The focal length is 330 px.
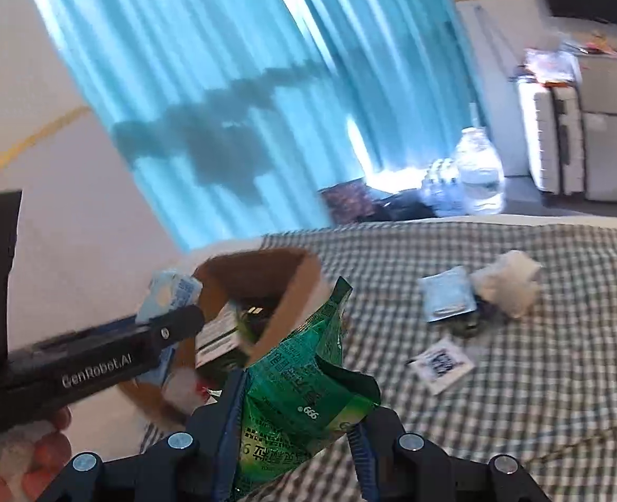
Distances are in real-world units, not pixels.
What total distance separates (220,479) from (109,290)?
2.823 feet

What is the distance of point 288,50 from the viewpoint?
1.63 meters

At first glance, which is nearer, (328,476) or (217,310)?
(328,476)

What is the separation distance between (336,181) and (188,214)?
1158 mm

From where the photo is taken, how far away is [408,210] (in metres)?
1.72

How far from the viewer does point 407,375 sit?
383 mm

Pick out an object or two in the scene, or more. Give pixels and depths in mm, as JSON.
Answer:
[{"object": "checked bedspread", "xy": [559, 390], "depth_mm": 262}, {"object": "small printed card", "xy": [441, 363], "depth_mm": 374}, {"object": "pale sachet", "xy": [447, 290], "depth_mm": 446}, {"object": "white wad", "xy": [509, 277], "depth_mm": 347}, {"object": "green foil pouch", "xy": [296, 405], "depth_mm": 85}]

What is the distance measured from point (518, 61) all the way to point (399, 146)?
3.465ft

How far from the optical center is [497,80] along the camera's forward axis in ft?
4.91

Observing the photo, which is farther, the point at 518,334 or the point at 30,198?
the point at 30,198

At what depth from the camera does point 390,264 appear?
0.55 m

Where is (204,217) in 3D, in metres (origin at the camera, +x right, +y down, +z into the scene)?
(-0.373, -0.125, 1.134)

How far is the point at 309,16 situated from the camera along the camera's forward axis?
1.73 metres

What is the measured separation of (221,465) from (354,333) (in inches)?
16.90

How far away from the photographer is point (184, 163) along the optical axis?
1.05m

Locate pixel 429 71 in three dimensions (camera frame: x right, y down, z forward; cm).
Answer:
(74.9, -113.9, 171.2)

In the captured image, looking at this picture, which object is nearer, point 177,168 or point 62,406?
point 62,406

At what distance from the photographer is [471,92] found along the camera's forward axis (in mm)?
1669
